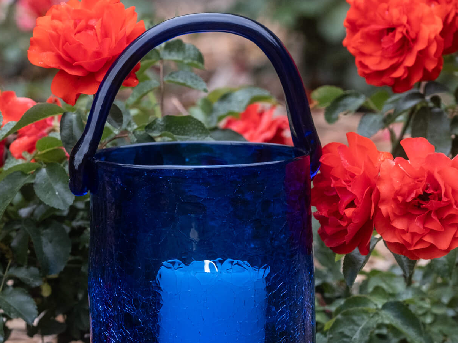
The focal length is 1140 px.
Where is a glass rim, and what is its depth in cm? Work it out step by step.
Location: (278, 148)
Opposite edges: (93, 158), (307, 154)
Apparent size = √((307 − 93)² + (158 − 154)²) = 214 px
Physical size ≈ 14.6 cm
Distance = focal length × physical size ÷ apparent size = 1140 × 14.6 ÷ 214 = 77.8 cm
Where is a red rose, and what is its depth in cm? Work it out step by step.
Location: (346, 192)
Opposite edges: (341, 253), (353, 132)
Apparent size = √((353 − 341)² + (253 − 132)²) = 122 px
Physical size ≈ 8.0 cm
Distance = focal length × physical size ÷ apparent size = 1140 × 8.0 ÷ 122 = 74.8 cm
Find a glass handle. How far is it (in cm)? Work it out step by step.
Location: (180, 29)
Opposite edges: (92, 109), (294, 66)
Apparent size = √((294 − 92)² + (109 − 66)²) = 207 px
Physical size ≈ 13.5 cm
Distance = focal length × physical size ÷ apparent size = 1140 × 13.5 ÷ 207 = 74.3 cm
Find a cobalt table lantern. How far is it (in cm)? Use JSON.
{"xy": [203, 307], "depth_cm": 73.4}
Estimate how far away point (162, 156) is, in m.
0.822
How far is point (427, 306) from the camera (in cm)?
91.7
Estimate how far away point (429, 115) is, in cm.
88.0
